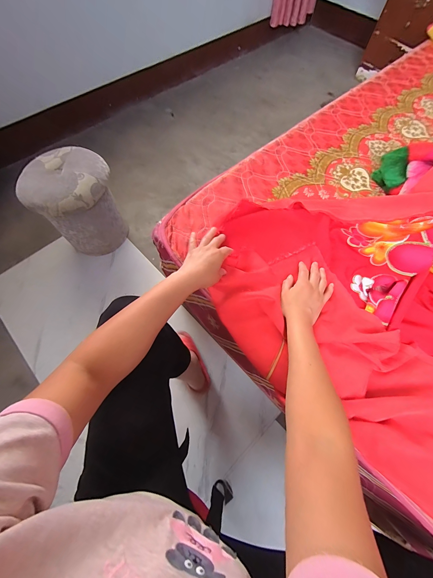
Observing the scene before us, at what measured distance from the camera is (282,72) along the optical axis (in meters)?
1.59

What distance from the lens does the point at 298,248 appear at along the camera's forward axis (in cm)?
58.8

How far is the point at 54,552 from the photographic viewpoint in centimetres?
19.0

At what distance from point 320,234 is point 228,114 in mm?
1284

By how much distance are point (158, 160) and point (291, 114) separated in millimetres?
884

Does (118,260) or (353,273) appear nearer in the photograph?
(353,273)

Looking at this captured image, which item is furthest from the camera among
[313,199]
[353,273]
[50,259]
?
[50,259]

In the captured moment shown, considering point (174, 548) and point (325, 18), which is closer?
point (174, 548)

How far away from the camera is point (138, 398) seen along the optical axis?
498mm

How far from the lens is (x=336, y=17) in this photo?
1602 mm

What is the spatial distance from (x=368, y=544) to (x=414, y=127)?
42.24 inches

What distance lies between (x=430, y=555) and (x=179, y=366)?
23.78 inches

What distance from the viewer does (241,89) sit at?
153.7 cm

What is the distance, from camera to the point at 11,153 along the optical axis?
44.96 inches

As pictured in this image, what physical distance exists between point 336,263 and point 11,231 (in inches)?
51.92

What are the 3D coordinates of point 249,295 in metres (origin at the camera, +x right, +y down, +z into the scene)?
(0.070, 0.013, 0.515)

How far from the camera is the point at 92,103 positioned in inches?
50.53

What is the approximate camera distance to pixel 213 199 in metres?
0.66

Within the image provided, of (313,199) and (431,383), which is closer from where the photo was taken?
(431,383)

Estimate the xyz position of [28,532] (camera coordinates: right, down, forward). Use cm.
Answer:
(-13.9, 18.1, 18.1)

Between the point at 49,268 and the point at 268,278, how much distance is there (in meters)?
0.96

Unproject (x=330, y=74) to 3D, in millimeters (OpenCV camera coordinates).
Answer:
(746, -1396, 1580)

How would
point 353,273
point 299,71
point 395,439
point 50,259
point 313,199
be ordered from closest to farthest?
1. point 395,439
2. point 353,273
3. point 313,199
4. point 50,259
5. point 299,71
